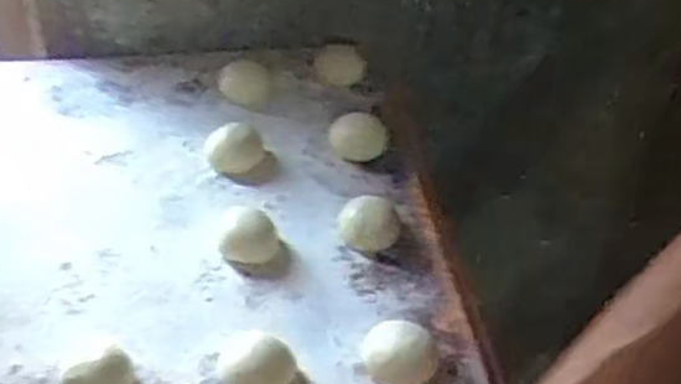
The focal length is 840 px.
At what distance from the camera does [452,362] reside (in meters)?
0.538

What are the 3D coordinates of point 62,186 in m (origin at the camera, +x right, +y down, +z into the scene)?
(-0.214, -0.005, 0.631)

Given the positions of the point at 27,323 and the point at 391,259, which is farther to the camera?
the point at 391,259

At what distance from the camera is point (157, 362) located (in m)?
0.518

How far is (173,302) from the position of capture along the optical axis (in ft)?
1.821

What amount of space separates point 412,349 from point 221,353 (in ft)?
0.393

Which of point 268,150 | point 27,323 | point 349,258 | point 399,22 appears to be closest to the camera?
point 27,323

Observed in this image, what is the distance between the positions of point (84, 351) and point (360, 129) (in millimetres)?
273

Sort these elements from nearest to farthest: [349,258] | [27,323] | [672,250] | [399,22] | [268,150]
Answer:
1. [672,250]
2. [27,323]
3. [349,258]
4. [268,150]
5. [399,22]

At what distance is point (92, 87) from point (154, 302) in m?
0.256

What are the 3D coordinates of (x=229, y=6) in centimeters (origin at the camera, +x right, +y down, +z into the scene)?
(-10.4, -17.2, 78.8)

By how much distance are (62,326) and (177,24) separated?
35.2cm

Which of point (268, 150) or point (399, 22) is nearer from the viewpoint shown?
point (268, 150)

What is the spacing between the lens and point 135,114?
0.697 m

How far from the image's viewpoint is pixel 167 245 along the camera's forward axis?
0.595 m

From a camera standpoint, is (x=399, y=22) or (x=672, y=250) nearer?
(x=672, y=250)

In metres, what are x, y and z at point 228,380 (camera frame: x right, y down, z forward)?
(-0.068, 0.114, 0.502)

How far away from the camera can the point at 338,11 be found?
0.821 m

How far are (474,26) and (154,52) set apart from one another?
31.1cm

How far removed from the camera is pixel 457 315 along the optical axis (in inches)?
22.53

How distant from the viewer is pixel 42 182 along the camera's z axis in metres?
0.632

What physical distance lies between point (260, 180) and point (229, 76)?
0.115 m

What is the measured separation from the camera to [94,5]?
0.752 metres
